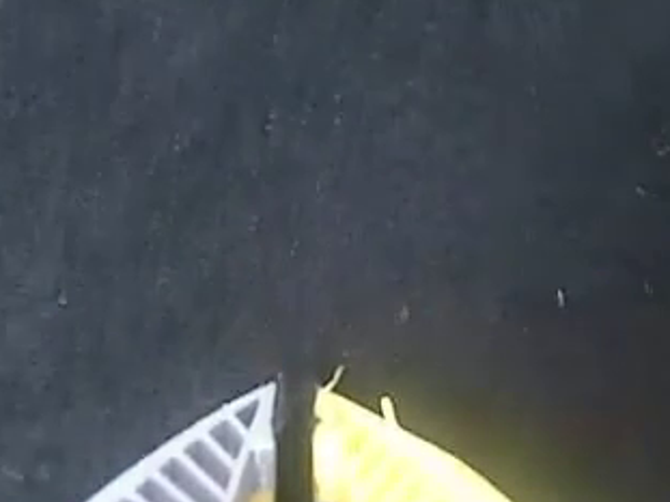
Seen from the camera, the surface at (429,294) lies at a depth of 0.140 metres.
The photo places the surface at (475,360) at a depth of 0.140 metres.
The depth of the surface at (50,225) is 0.134 metres.
